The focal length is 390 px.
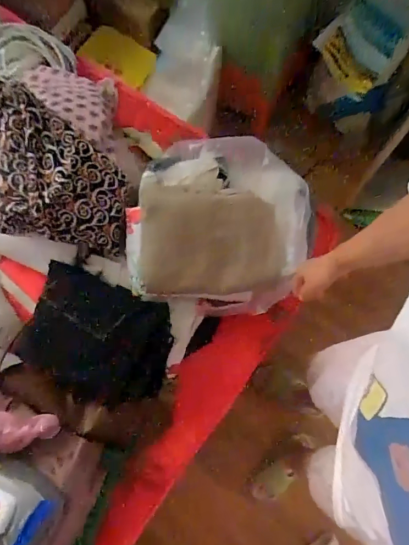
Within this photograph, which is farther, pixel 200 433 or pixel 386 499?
pixel 200 433

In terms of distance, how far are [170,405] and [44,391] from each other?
267mm

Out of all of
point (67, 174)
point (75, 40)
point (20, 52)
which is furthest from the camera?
point (75, 40)

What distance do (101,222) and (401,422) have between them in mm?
664

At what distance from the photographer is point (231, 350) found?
2.797ft

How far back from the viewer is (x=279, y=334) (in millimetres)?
852

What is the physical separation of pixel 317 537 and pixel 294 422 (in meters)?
0.576

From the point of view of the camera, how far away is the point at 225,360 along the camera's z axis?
853mm

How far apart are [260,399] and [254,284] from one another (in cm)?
27.3

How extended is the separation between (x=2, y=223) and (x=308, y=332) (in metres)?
0.682

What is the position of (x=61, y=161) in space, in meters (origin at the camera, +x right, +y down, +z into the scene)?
(-0.276, -0.210, 0.763)

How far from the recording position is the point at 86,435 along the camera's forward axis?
2.594ft

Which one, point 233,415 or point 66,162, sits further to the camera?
point 233,415

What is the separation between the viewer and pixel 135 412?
0.817m

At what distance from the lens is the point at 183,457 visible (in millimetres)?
835

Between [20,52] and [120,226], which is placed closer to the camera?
[120,226]

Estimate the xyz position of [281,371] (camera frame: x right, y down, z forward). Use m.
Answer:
(0.174, 0.228, 0.869)

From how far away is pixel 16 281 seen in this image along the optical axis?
99.2 centimetres

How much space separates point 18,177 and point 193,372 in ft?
1.732

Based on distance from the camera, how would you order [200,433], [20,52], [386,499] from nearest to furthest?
[386,499] → [200,433] → [20,52]

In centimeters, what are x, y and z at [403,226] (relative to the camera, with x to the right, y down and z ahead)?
(30.1, -6.7, 60.6)

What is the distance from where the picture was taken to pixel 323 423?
88.6 cm

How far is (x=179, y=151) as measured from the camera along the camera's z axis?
86.1 cm
